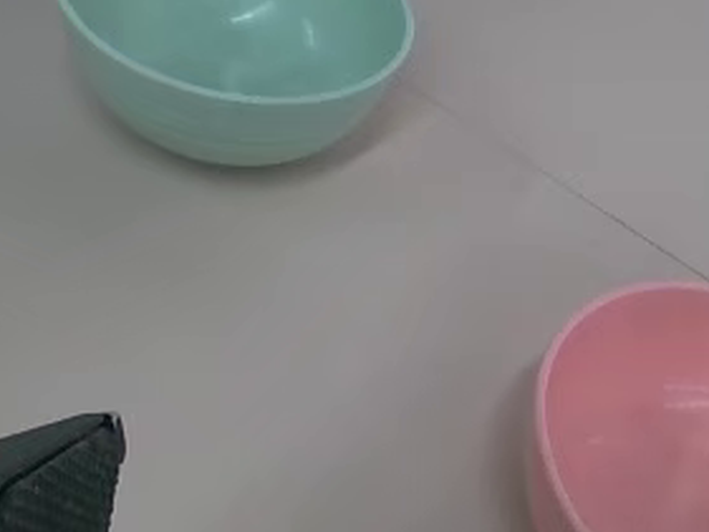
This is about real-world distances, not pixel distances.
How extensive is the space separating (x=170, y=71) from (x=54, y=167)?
0.218 ft

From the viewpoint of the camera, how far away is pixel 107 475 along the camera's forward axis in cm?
9.8

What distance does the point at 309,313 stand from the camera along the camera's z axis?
344mm

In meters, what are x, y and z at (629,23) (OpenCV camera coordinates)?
(0.149, -0.130, 0.545)

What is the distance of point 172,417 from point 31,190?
0.340 feet

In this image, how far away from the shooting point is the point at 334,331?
0.34 metres

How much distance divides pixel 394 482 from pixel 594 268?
0.466 feet

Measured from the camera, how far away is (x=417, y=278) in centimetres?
36.9

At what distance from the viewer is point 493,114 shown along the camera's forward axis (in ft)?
1.49

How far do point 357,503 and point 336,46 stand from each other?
8.43 inches

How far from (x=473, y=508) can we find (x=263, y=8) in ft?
0.79

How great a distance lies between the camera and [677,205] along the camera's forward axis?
44.5 cm

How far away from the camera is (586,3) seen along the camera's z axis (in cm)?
54.8

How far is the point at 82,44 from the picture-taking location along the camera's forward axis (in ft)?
1.11

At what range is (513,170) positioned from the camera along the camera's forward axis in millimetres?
429

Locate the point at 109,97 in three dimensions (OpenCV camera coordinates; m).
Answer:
(-0.085, -0.058, 0.352)

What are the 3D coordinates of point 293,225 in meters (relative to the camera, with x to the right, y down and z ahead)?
(-0.022, -0.014, 0.371)

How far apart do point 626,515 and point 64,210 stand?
0.702 ft
